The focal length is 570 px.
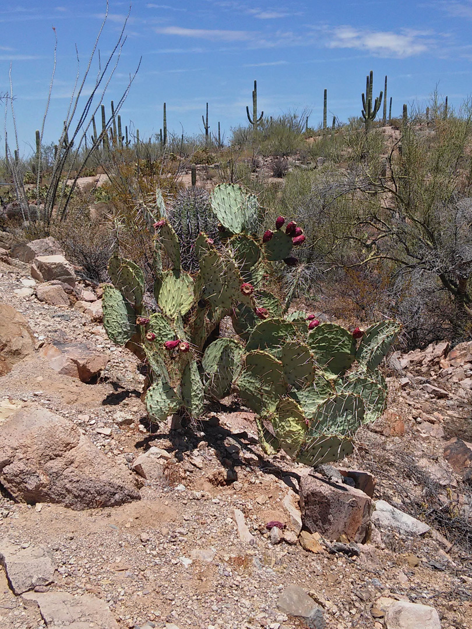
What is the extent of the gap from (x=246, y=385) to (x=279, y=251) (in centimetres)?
125

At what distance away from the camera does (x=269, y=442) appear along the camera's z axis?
432 cm

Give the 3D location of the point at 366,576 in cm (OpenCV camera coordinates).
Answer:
(81, 162, 355)

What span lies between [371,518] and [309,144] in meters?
21.8

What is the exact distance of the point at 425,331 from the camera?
853 centimetres

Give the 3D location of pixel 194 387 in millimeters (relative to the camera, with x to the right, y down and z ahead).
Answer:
(-306, 532, 4203)

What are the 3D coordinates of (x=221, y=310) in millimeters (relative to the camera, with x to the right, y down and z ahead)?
(-118, -30, 4535)

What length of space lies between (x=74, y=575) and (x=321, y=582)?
1.43 m

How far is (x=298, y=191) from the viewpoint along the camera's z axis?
1395cm

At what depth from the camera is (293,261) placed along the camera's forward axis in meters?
4.92

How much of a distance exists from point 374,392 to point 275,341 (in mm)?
845

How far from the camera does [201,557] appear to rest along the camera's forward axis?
3.31 metres

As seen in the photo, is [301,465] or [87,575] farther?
[301,465]

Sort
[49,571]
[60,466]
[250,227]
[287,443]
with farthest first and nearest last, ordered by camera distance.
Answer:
1. [250,227]
2. [287,443]
3. [60,466]
4. [49,571]

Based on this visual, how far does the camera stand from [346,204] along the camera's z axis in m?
10.6

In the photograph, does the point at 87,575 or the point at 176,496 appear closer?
the point at 87,575

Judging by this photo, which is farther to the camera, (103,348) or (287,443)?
(103,348)

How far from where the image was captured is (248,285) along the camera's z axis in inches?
171

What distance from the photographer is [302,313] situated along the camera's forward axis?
16.6 ft

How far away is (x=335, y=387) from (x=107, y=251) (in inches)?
212

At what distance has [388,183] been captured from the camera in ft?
35.6

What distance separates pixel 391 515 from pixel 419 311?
4.74 meters

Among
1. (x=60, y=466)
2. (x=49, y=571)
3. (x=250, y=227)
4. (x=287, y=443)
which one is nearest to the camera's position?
(x=49, y=571)
